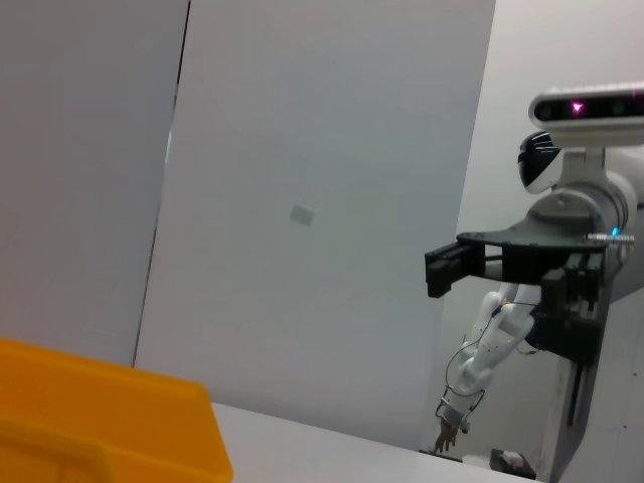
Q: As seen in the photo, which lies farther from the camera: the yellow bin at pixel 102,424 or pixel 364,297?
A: Looks like pixel 364,297.
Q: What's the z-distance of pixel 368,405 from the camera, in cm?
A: 79.3 cm or so.
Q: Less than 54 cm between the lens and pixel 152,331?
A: no
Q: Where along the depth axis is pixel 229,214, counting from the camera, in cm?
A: About 82.6 cm from the camera.
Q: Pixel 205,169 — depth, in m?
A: 0.829 m from the camera.
